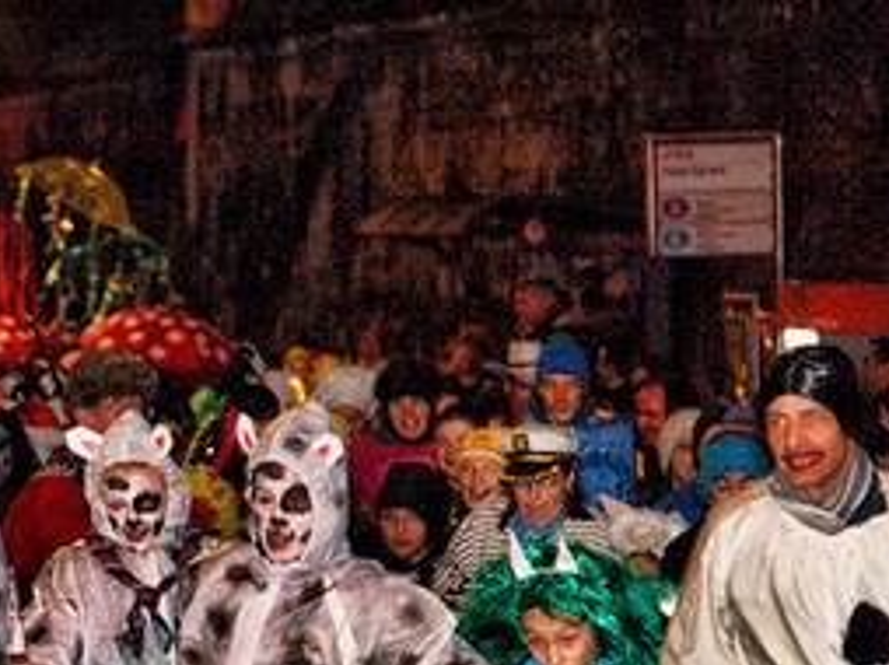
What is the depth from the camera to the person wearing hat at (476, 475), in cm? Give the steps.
Opposite edges: (481, 426), (469, 514)
True size across the line of sight ≈ 31.5 cm
Apparent size = √((481 - 469)² + (514 - 426)²) = 89 px
Focal length ≈ 3290 px
Depth = focal length × true size / apparent size = 3290 × 31.5 / 89 = 1164.4 cm
